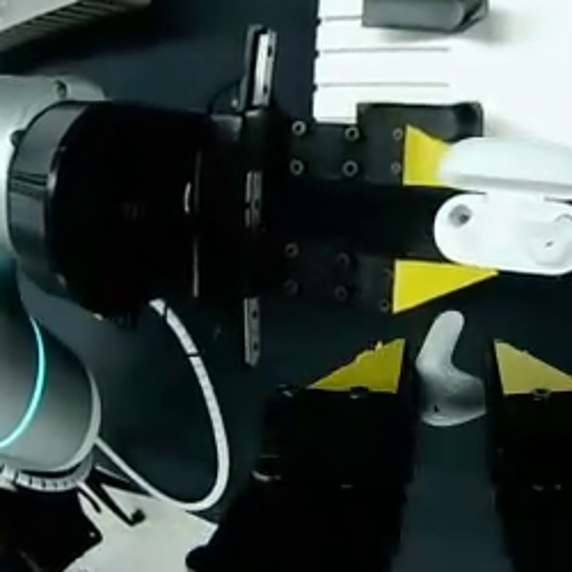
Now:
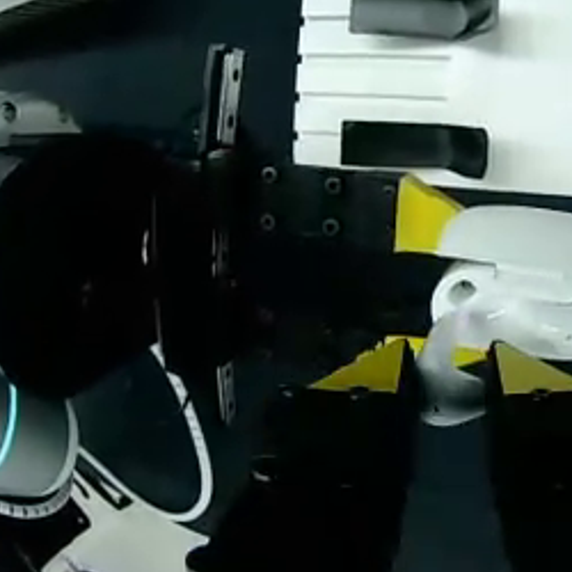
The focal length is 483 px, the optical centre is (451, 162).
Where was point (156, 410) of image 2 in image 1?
[173, 400]
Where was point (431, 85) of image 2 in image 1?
[434, 73]
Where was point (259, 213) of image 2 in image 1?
[289, 160]
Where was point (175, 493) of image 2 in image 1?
[190, 481]
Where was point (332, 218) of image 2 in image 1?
[352, 160]
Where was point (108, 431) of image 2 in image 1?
[127, 421]
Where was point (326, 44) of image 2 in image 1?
[341, 40]
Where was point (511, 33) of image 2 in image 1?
[500, 22]
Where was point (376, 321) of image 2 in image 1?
[387, 250]
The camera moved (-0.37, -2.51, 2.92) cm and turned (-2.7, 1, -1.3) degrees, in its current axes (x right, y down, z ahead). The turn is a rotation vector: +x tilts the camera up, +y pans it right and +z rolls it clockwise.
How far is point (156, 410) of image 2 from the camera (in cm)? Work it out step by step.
Same point in image 1: (173, 400)
Lens distortion: too large to triangulate
Depth by eye ≈ 29.5 cm
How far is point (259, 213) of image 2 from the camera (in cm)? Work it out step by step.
Same point in image 1: (289, 160)
Lens distortion: too large to triangulate
Depth by eye ≈ 13.9 cm
